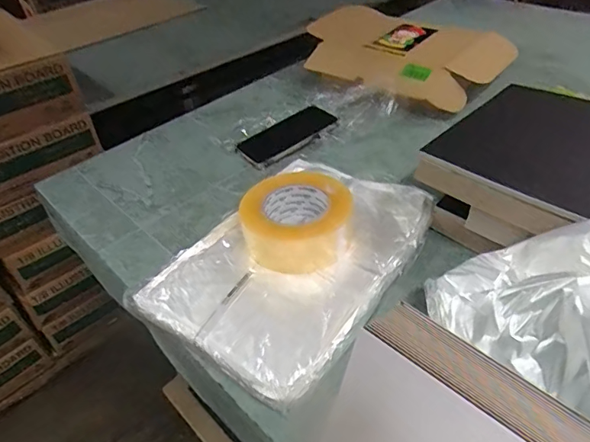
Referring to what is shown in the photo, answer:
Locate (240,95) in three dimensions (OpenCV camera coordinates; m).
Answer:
(-0.111, -0.258, 0.937)

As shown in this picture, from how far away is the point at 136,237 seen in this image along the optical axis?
0.64m

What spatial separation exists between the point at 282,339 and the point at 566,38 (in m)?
1.03

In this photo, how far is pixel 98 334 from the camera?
1479mm

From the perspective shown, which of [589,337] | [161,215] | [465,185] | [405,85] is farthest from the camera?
[405,85]

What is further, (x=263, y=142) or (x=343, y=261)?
(x=263, y=142)

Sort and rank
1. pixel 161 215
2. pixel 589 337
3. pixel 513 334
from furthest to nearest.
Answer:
pixel 161 215
pixel 513 334
pixel 589 337

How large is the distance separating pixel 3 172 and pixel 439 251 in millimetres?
1062

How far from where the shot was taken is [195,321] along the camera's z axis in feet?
1.59

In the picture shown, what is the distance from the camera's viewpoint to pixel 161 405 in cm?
133.1

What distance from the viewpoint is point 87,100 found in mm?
1153

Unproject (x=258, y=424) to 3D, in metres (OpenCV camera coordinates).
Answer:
(-0.034, 0.187, 0.419)

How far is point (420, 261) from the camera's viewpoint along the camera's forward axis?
0.53m

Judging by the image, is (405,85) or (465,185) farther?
(405,85)

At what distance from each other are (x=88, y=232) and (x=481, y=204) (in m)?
0.53

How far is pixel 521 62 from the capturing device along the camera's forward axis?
90.9 cm

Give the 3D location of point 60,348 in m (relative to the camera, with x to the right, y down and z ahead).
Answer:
(-0.722, 0.394, 1.405)

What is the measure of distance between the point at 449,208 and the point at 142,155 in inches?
20.78

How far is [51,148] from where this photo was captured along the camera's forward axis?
114.3 cm

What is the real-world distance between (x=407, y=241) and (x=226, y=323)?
232 mm

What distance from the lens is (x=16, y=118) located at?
3.572 ft

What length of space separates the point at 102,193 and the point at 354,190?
40.4 cm

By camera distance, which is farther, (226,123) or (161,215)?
(226,123)
